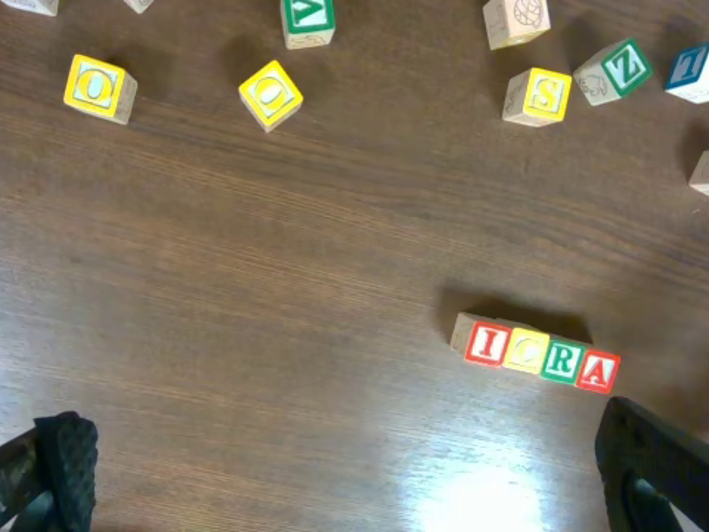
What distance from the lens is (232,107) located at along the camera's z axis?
1.068ft

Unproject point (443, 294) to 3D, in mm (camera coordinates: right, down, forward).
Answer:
(68, 22, 370)

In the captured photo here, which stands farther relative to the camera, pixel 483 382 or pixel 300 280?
pixel 483 382

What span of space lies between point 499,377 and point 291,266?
189 millimetres

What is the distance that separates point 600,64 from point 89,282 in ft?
1.260

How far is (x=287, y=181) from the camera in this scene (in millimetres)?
339

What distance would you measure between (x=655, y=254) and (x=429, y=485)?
0.858 ft

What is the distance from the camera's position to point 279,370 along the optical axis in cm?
35.5

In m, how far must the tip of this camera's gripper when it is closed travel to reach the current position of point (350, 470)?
0.308

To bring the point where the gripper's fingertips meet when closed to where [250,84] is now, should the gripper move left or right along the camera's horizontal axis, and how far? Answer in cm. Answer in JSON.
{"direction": "left", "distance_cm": 6.0}

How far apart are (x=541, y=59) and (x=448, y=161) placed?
103 millimetres

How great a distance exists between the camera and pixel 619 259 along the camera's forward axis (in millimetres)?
392

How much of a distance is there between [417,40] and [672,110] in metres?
0.212

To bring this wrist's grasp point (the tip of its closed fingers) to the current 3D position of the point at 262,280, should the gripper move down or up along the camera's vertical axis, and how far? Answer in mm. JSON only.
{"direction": "up", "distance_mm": 24}

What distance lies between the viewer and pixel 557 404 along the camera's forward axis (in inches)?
15.74

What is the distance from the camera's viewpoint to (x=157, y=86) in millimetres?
315

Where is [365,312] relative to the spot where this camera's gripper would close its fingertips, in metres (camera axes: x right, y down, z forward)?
(0.013, 0.001, 0.266)

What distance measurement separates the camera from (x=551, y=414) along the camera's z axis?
0.400 m

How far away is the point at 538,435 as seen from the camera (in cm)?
40.0

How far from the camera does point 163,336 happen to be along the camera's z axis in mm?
337

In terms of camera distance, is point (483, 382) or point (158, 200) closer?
point (158, 200)

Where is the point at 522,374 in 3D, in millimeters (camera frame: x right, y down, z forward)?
(134, 87, 391)

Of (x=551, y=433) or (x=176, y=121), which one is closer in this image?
(x=176, y=121)

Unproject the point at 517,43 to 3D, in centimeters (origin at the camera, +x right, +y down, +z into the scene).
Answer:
(11.6, -15.8, 34.5)

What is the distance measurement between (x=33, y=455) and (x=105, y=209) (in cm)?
28.2
